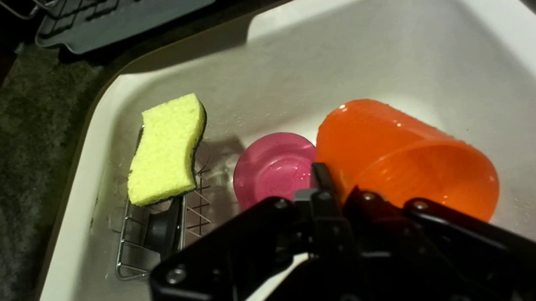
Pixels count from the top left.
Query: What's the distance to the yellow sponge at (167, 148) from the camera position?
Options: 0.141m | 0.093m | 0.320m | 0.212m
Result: 0.320m
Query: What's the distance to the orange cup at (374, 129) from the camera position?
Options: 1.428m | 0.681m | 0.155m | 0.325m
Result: 0.155m
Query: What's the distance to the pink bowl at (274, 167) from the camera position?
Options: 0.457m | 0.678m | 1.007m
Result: 0.457m
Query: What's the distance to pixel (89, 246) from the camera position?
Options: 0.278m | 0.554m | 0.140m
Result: 0.278m
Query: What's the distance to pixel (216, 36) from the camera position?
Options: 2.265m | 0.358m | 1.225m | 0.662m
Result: 0.358m
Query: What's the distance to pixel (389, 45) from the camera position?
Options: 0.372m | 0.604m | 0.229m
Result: 0.372m
